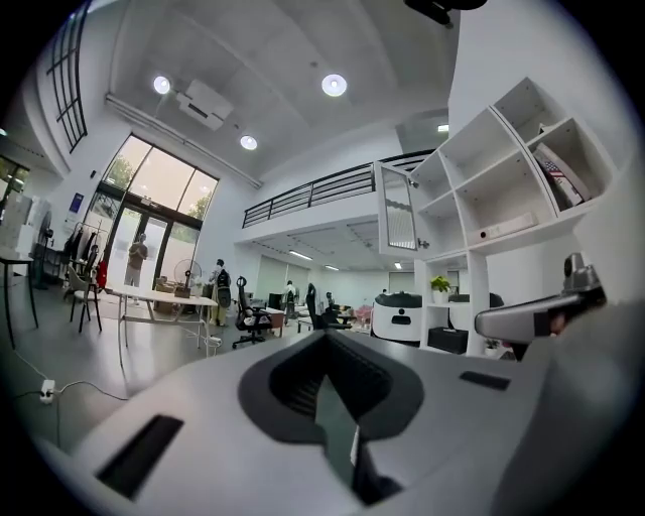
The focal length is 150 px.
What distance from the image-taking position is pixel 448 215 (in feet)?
2.741

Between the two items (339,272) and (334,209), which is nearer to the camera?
(334,209)

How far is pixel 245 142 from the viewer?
11.887 ft

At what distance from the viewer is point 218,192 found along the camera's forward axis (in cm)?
422.6

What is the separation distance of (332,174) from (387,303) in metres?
3.164

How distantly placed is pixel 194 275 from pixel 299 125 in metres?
5.286

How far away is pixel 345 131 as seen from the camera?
134.79 inches

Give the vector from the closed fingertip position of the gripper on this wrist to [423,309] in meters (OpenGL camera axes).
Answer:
(0.556, -0.238, -0.635)

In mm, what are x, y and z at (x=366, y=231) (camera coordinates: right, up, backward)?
(1048, 664, -3628)

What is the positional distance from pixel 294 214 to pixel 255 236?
157.6 cm

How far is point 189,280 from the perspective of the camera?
3.368 meters

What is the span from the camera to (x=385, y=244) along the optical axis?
0.762 metres

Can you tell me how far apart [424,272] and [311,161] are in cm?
438.8

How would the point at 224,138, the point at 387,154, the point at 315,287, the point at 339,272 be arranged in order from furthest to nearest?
the point at 339,272 → the point at 224,138 → the point at 387,154 → the point at 315,287

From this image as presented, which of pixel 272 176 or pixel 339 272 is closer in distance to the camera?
pixel 272 176

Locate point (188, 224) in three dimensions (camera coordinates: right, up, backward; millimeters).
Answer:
(-4021, 1021, -3623)

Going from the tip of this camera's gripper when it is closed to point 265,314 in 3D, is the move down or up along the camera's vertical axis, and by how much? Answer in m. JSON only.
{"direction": "down", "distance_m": 0.799}

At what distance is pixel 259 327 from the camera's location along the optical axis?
81.97 inches

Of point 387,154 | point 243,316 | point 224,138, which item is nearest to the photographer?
point 243,316

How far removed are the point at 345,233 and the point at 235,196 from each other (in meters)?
4.136

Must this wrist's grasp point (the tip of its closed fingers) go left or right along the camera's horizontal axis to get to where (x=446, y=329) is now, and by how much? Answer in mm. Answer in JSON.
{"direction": "right", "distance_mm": 667}

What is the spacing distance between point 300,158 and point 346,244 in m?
3.054

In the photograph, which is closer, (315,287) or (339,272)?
(315,287)

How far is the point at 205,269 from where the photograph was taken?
388.6cm

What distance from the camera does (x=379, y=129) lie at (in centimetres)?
306.0

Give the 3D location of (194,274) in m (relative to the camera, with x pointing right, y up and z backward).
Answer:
(-3.649, -0.461, -3.521)

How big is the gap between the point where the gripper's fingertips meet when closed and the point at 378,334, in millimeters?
1413
